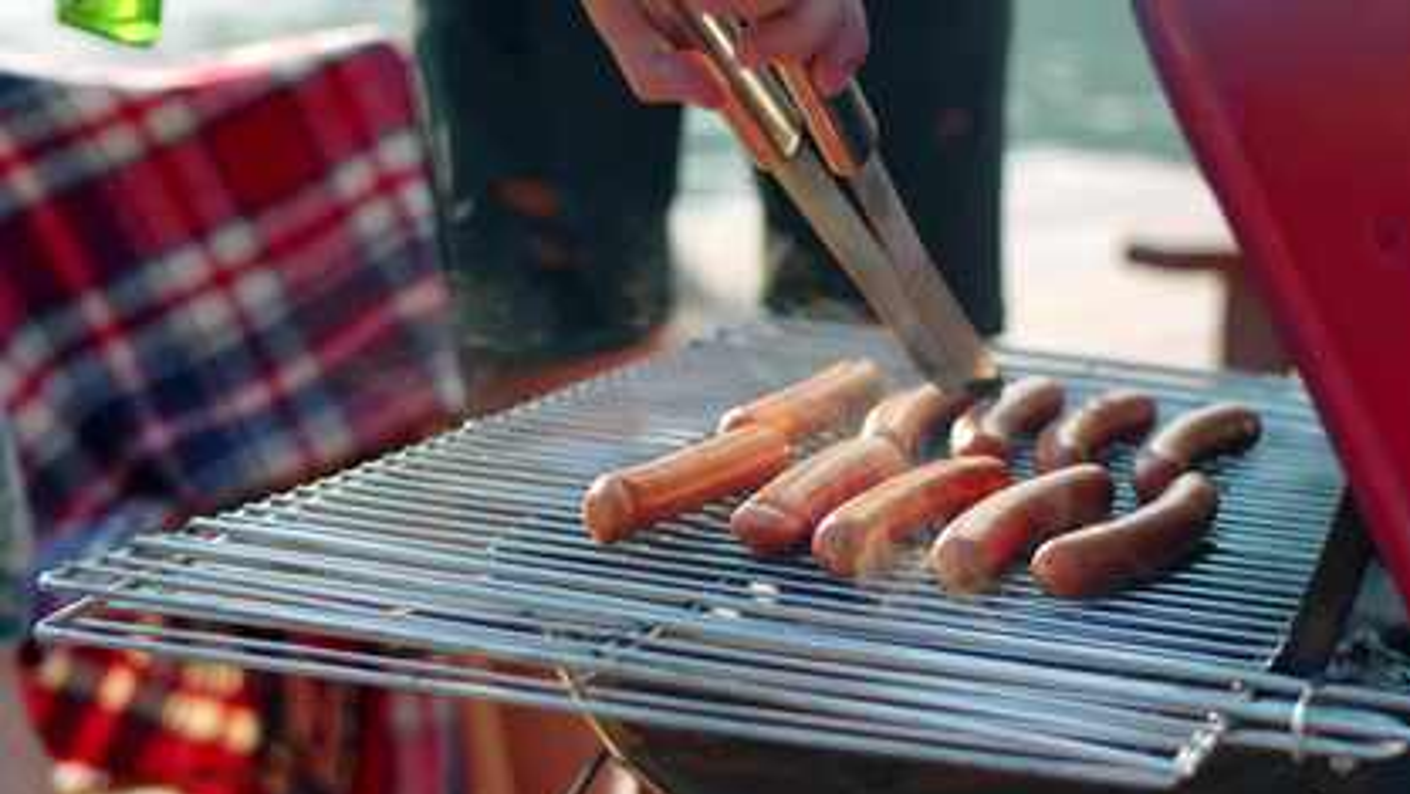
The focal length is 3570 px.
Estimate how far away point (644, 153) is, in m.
2.365
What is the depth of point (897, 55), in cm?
230.8
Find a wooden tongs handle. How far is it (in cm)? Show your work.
Location: (836, 119)
Endpoints: (789, 65), (867, 160)
Span in the image = sqrt((867 - 789)^2 + (160 - 65)^2) = 123 px
Physical span ≈ 5.8 cm
Depth = focal length * physical span / span in the image = 3570 * 5.8 / 123 = 168.3 cm
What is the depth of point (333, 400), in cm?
239.8
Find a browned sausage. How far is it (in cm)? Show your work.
Location: (681, 481)
Endpoints: (583, 518), (789, 444)
Span in the image = sqrt((789 - 583)^2 + (518 - 444)^2) = 219 px
Physical span ≈ 10.2 cm
Depth = focal length * physical span / span in the image = 3570 * 10.2 / 219 = 166.3 cm
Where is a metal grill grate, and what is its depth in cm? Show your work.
Location: (725, 609)
Endpoints: (65, 569), (1293, 609)
Span in the image = sqrt((1293 - 65)^2 + (609 - 569)^2) = 1229 px
Physical span ≈ 53.1 cm
Depth = focal length * physical span / span in the image = 3570 * 53.1 / 1229 = 154.2 cm
